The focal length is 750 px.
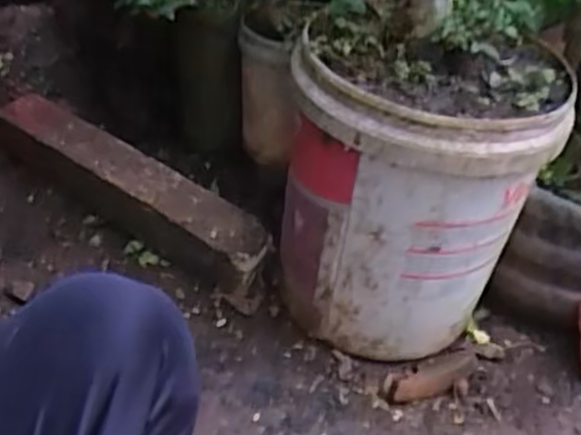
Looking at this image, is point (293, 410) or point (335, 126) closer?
point (335, 126)

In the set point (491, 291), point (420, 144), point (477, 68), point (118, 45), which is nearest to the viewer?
point (420, 144)

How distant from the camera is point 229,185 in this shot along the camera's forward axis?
1.175 meters

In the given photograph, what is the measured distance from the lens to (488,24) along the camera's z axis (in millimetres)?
807

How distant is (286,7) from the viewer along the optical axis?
1035 mm

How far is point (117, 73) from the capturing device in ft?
4.162

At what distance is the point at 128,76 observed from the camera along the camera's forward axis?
125.7 cm

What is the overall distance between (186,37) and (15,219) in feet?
1.217

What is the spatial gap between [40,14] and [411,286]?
1117mm

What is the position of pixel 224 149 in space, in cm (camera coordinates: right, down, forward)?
(-10.4, -10.8, 119.2)

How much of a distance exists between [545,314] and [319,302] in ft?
1.046

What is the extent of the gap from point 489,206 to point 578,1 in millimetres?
356

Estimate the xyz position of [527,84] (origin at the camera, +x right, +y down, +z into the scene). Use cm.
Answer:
(25.8, -14.5, 82.8)

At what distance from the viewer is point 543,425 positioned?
3.006 feet

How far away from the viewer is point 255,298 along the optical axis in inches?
40.21

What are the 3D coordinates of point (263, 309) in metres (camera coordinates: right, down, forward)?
(-0.036, 0.124, 1.013)

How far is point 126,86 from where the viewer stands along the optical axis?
1267 mm

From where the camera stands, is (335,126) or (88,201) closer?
(335,126)

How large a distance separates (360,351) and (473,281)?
172 millimetres

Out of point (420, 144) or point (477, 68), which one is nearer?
point (420, 144)

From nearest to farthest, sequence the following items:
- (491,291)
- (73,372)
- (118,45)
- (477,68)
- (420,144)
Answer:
(73,372), (420,144), (477,68), (491,291), (118,45)

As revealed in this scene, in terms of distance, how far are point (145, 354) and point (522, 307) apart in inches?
30.32

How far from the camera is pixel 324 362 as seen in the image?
956mm
